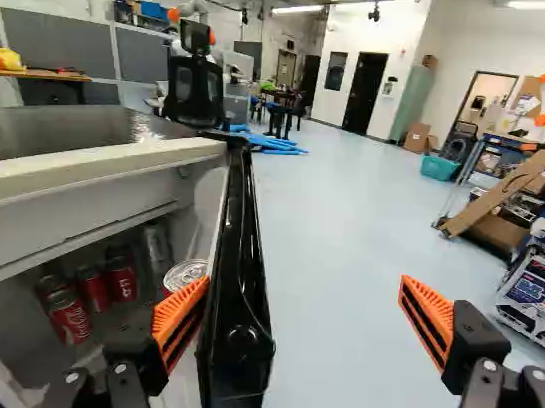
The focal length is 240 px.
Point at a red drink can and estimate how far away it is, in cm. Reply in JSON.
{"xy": [121, 276], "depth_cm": 55.1}
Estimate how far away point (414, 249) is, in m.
1.84
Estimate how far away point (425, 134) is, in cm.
557.5
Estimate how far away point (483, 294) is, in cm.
151.9
